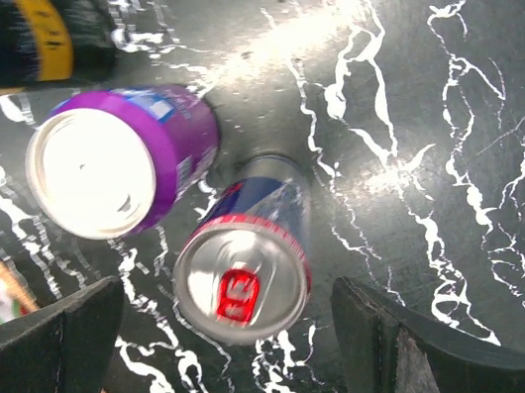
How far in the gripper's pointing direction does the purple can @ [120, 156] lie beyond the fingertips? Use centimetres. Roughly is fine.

4 centimetres

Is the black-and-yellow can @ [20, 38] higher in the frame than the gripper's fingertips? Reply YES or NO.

YES

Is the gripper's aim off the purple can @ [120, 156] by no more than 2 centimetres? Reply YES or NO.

NO

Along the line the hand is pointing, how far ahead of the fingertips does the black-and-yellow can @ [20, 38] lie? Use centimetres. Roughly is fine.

9 centimetres

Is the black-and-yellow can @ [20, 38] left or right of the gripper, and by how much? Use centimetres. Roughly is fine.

9 centimetres to the left

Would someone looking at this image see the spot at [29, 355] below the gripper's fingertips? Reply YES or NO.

YES

